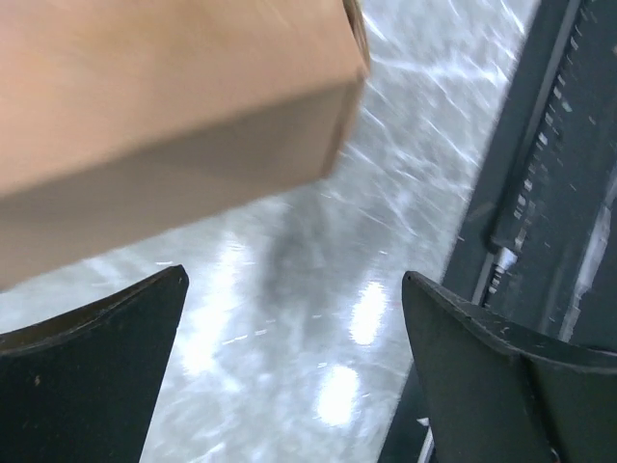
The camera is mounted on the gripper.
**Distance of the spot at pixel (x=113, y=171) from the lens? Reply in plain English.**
Around 12.1 cm.

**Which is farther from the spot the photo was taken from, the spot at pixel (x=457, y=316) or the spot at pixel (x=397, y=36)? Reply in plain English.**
The spot at pixel (x=397, y=36) is farther.

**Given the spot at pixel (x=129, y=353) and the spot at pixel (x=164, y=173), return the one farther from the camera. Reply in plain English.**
The spot at pixel (x=164, y=173), I'd say.

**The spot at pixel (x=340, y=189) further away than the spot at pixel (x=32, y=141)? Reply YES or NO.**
YES

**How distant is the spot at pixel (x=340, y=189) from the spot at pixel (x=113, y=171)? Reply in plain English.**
About 19.2 cm apart.

